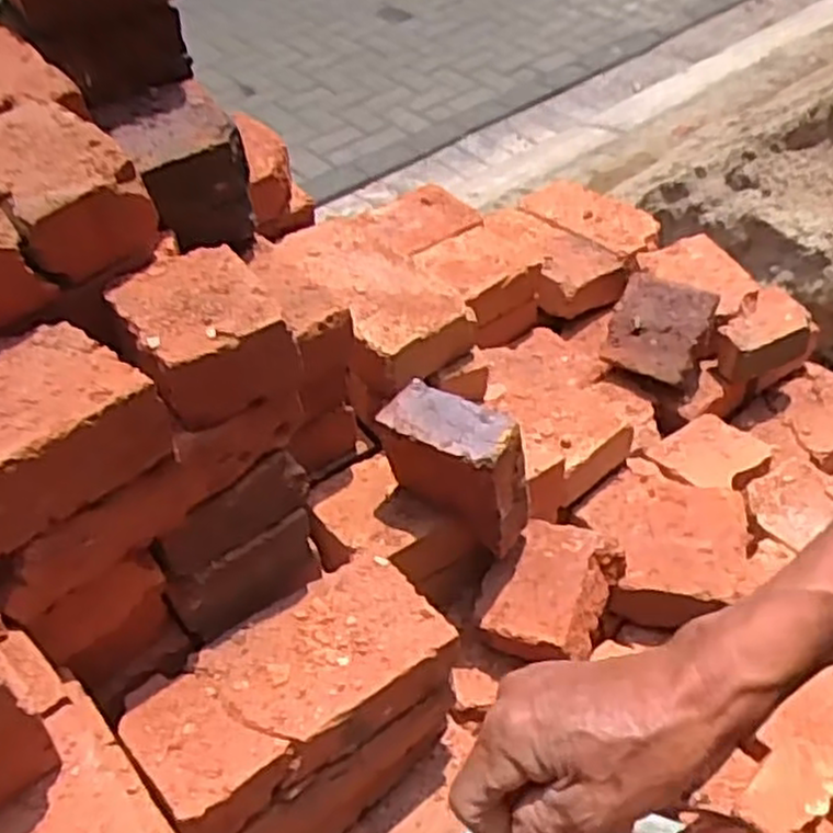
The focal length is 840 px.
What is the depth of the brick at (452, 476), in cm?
60.4
